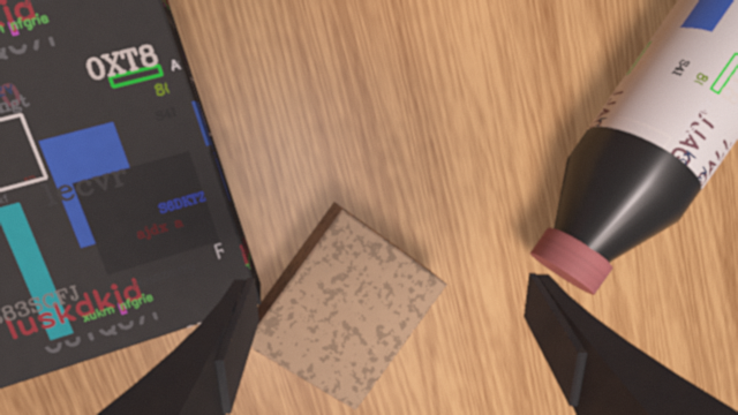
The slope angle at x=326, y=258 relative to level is 0°.
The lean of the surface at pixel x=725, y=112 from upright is 89°.
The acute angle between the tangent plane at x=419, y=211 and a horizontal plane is 0°.
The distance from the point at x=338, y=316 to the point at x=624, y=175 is 12.0 centimetres.
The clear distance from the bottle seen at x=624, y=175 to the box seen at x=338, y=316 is 3.9 centimetres.
